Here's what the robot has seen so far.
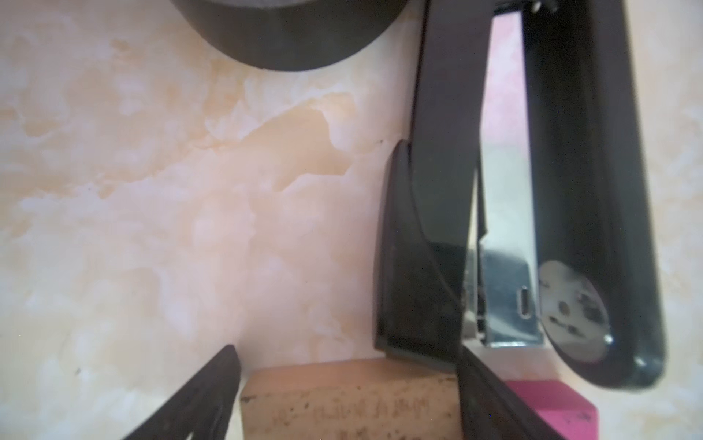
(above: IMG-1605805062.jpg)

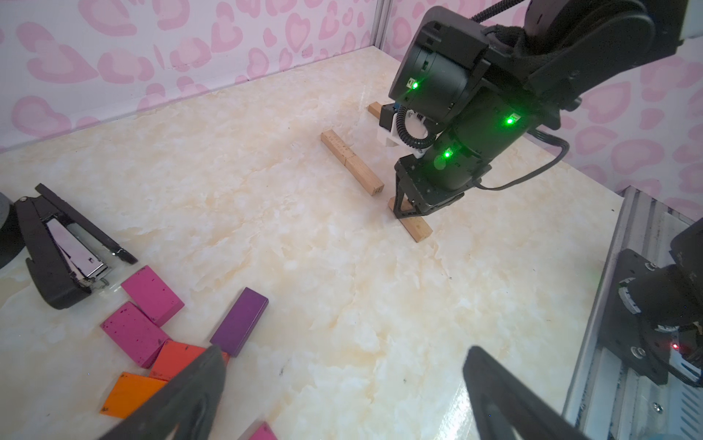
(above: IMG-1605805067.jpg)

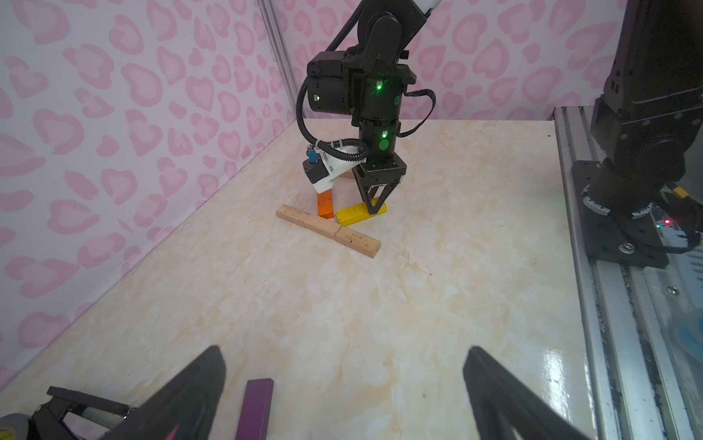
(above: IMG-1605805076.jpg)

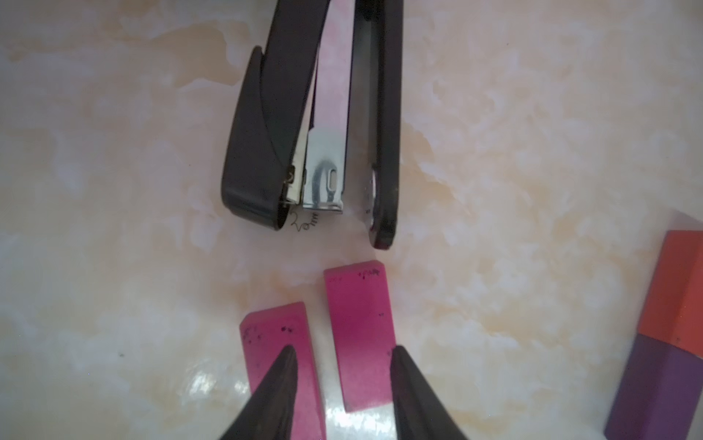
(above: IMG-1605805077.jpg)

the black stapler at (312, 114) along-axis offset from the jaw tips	2 inches
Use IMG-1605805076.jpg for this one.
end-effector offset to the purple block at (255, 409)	Left 4 inches, down 8 inches, forward 4 inches
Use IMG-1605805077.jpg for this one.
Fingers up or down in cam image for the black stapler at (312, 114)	Up
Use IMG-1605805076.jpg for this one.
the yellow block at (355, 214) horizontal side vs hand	Right
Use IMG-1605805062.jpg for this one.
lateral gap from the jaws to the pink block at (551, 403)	Right 3 inches
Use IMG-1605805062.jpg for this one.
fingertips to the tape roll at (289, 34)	Left 1 inch, up 4 inches, forward 1 inch
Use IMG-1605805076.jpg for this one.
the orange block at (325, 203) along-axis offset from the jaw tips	15 inches
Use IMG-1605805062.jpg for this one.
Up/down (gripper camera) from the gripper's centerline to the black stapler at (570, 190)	Up
